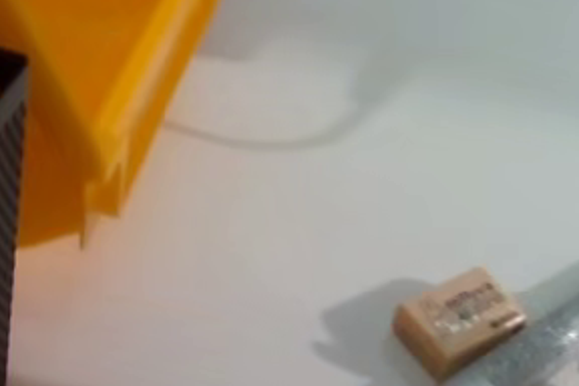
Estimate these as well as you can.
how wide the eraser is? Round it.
2 cm
